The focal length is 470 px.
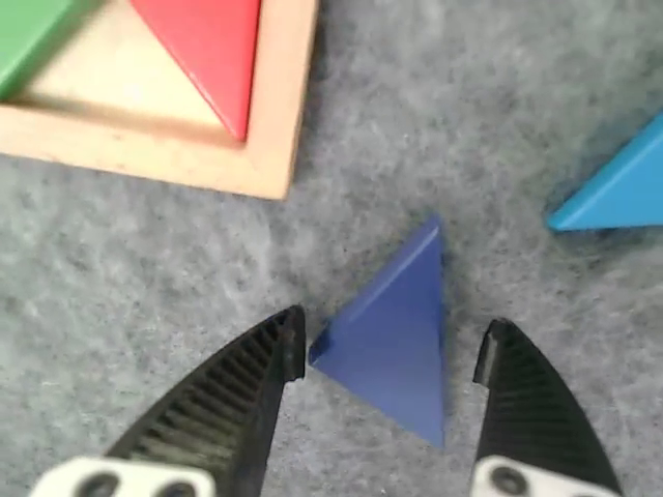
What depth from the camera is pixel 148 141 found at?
0.098 m

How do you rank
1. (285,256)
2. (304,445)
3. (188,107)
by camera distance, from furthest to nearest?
(304,445) > (285,256) > (188,107)

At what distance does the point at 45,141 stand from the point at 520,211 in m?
0.106

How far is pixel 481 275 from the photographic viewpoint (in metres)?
0.119

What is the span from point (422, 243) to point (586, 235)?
4.2cm

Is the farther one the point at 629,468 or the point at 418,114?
the point at 629,468

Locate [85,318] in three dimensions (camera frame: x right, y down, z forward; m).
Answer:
(-0.068, 0.018, 0.125)

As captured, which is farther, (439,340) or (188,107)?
(439,340)

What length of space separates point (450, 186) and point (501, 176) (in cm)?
1.2

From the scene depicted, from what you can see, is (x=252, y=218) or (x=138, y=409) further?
(x=138, y=409)

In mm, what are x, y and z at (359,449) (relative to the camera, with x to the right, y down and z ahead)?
(5, 61, 142)

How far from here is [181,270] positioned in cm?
11.9

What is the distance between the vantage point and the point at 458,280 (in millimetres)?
119

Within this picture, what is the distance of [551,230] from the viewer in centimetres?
11.3

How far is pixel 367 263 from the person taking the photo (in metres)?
0.117

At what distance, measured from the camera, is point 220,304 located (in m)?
0.123

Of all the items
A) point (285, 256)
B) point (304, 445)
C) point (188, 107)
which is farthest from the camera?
point (304, 445)

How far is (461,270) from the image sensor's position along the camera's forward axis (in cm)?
11.8

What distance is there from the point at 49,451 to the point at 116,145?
10.6 cm

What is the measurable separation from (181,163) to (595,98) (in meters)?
0.090

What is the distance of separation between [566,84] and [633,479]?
12.4 centimetres

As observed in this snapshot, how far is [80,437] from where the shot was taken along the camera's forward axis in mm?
142

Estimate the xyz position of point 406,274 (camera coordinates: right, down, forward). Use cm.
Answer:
(1.5, 0.6, 11.0)
